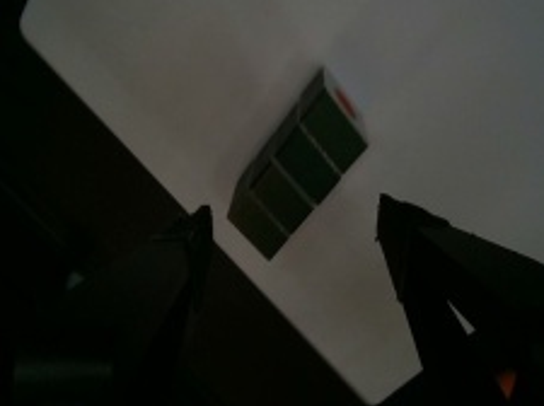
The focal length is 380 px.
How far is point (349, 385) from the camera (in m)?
0.32
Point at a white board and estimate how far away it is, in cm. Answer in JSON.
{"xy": [419, 13], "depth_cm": 21.7}
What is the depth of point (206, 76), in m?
0.24
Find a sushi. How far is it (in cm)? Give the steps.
Pixel: (296, 167)
Endpoints: (267, 141), (330, 189)
Size in the image = √((330 - 267)² + (189 - 141)²) = 79 px
Actual size ≈ 4.6 cm
Distance from the camera = focal length · actual size / size in the image = 380 · 4.6 / 79 = 22.1 cm
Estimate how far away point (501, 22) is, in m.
0.21
